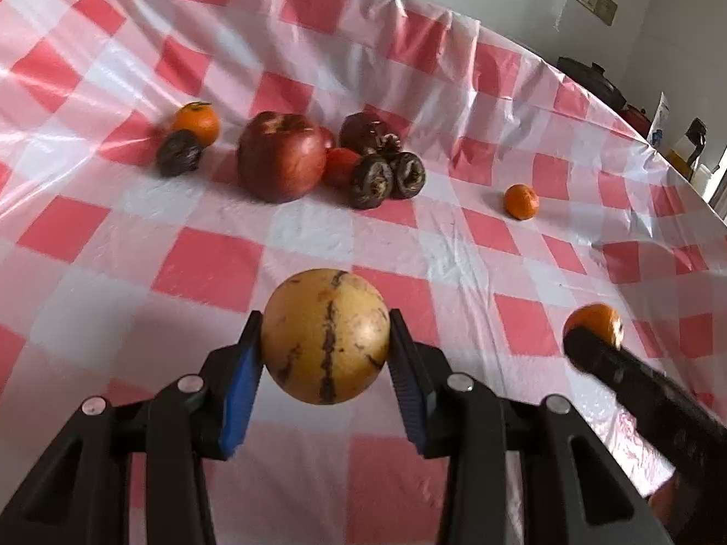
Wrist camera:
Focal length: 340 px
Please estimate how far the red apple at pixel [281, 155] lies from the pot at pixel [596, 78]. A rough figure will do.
Approximately 823 mm
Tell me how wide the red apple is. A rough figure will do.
Approximately 64 mm
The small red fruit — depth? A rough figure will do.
Approximately 270 mm
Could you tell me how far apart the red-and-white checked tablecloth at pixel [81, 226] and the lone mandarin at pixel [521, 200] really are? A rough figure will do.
Approximately 401 mm
